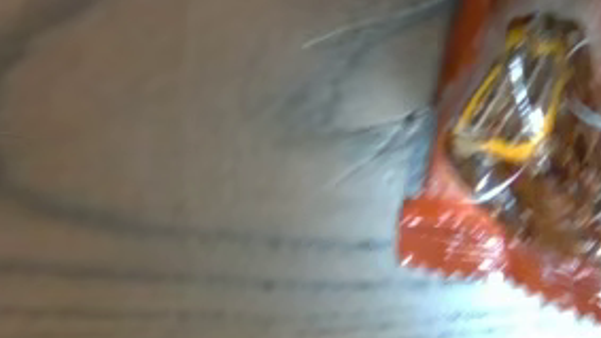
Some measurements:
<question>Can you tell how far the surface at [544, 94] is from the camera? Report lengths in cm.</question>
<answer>The surface at [544, 94] appears at a camera distance of 11.5cm.</answer>
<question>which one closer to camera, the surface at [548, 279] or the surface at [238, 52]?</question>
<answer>Of the surface at [548, 279] and the surface at [238, 52], the shallower in depth is the surface at [548, 279].</answer>
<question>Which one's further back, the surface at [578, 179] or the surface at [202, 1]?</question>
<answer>Of the surface at [578, 179] and the surface at [202, 1], the one farther from the camera is the surface at [202, 1].</answer>
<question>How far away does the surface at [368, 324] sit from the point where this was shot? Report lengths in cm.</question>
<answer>In camera coordinates, the surface at [368, 324] has a depth of 17.7cm.</answer>
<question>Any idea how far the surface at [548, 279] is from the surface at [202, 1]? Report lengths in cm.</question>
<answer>Taking depth into account, the surface at [548, 279] and the surface at [202, 1] are 9.7cm apart.</answer>
